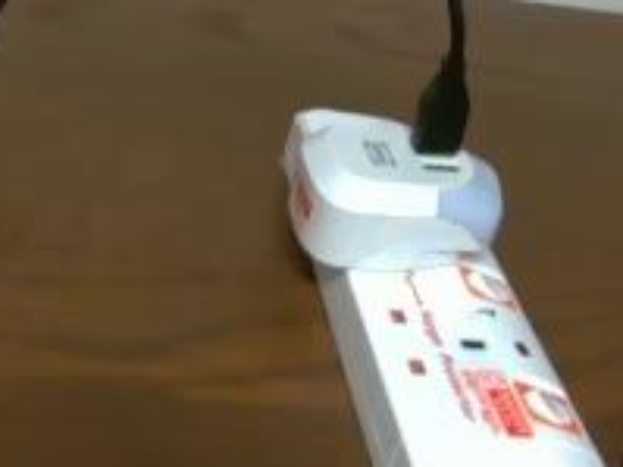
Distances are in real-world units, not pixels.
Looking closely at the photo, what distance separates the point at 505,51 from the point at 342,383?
1.001 feet

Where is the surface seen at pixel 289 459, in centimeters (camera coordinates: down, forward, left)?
(6.7, 31.9, 0.8)

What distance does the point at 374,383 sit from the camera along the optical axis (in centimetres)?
32.9

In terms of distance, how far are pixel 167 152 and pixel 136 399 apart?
141 millimetres

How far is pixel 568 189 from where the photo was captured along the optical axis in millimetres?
487

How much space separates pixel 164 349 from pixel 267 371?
35 millimetres

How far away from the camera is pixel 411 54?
22.06 inches

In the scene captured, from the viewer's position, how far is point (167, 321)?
0.352m

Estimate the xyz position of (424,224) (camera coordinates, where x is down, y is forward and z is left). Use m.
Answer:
(-0.004, 0.357, -0.036)

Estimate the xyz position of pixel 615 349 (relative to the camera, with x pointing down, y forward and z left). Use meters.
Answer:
(0.040, 0.402, -0.107)

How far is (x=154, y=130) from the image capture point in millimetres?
443

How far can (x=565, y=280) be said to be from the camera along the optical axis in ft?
1.409

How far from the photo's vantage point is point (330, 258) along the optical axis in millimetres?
363

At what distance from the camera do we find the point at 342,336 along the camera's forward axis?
0.360 metres

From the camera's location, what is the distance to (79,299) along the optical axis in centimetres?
34.9
